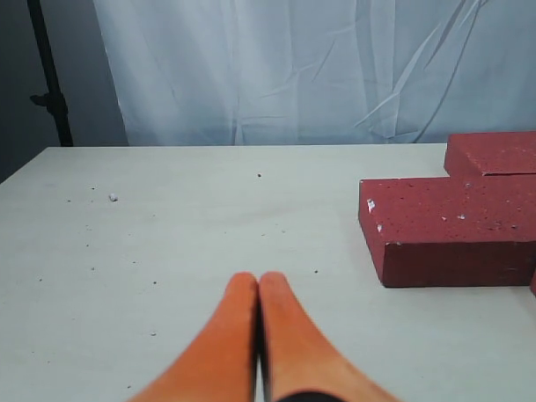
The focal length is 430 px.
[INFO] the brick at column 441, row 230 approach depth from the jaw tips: 247 millimeters
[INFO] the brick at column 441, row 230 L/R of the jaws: right
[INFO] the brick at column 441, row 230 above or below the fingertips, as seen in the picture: above
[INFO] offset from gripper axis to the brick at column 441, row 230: right 164 millimeters, then down 95 millimeters
